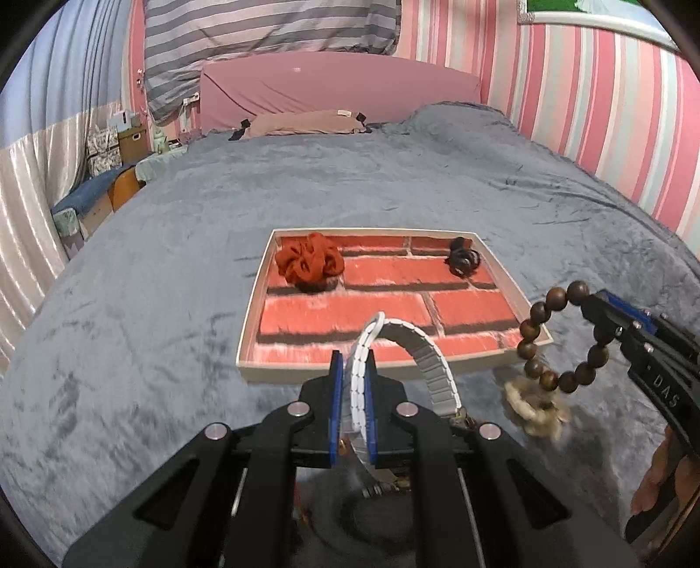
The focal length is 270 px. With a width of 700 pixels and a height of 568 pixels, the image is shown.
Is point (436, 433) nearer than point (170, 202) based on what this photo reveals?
Yes

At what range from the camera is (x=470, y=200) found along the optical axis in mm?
630

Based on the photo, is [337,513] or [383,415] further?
[337,513]

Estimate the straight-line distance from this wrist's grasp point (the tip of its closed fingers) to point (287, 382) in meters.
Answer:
0.126

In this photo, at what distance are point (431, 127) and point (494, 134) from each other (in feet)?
1.173

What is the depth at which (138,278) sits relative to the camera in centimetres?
33.3

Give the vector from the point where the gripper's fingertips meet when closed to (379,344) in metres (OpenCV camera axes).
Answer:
(0.029, 0.026, 0.147)

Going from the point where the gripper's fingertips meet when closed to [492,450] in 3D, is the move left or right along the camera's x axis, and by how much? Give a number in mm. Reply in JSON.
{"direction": "right", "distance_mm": 37}

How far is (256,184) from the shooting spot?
632mm

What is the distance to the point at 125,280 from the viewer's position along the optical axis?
12.87 inches

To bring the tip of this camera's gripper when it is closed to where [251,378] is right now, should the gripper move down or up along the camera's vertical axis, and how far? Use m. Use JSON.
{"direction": "down", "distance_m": 0.049}

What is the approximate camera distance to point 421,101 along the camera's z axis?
1477 millimetres

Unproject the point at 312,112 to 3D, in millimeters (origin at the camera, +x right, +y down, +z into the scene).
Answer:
(-243, -1091, 1417)

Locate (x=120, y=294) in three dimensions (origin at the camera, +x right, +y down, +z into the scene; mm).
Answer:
(-355, 12, 302)

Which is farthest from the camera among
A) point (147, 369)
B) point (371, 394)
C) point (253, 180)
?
point (253, 180)

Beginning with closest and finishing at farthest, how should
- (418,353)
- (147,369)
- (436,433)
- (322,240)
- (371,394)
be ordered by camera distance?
(436,433) → (371,394) → (418,353) → (147,369) → (322,240)

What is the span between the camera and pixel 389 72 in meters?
1.364

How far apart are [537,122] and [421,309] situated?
5.377ft

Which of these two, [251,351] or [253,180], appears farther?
[253,180]

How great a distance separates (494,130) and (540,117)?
1.163 ft

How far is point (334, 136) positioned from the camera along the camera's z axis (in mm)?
1153

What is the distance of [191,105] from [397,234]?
188.0 centimetres

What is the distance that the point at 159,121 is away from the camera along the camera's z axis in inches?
51.16

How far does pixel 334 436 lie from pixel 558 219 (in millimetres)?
735

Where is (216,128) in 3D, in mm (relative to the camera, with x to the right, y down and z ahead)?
(-886, -1040, 1381)

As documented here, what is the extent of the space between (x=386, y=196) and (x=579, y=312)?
46.3 cm

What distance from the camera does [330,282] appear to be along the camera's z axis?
350mm
